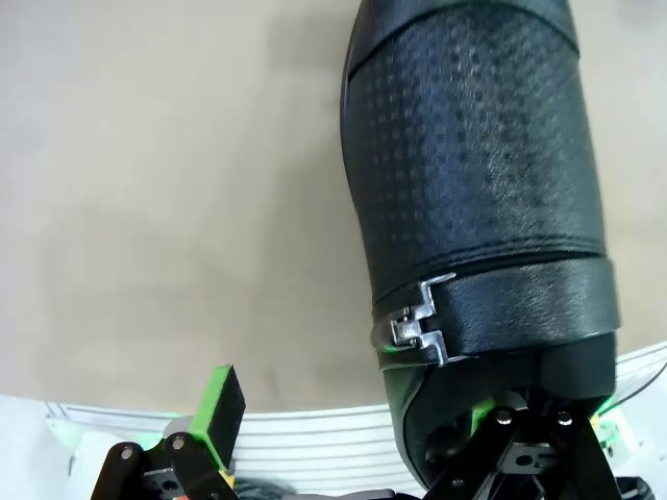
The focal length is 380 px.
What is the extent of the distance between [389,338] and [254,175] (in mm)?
88

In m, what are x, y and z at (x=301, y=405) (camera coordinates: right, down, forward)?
(-0.021, 0.090, 0.215)

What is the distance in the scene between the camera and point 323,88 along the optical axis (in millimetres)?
138

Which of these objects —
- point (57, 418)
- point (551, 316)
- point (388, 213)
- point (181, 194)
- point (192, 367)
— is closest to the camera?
point (551, 316)

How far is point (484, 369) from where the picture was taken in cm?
9.2

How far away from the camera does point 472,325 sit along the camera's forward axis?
0.091 metres

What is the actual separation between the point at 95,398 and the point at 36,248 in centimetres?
11.7

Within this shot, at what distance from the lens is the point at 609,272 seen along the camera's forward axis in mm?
89

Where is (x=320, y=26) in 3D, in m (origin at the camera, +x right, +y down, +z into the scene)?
(-0.006, -0.088, 0.127)

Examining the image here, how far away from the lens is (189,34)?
0.125 m

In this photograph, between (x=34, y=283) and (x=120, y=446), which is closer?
(x=120, y=446)

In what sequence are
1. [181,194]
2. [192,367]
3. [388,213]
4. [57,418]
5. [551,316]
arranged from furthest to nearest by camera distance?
[57,418] → [192,367] → [181,194] → [388,213] → [551,316]

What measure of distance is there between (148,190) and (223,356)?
0.319ft

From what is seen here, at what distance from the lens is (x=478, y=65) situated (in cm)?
9.0

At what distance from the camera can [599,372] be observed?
0.269 feet

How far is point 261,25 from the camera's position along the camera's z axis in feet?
0.411

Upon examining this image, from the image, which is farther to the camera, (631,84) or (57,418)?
(57,418)

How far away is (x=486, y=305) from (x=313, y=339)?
0.385ft

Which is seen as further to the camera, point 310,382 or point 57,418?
point 57,418

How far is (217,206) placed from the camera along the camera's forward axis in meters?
0.158

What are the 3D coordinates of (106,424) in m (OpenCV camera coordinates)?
(-0.333, 0.243, 0.437)

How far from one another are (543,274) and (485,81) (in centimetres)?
5.4

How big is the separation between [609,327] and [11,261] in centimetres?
28.1
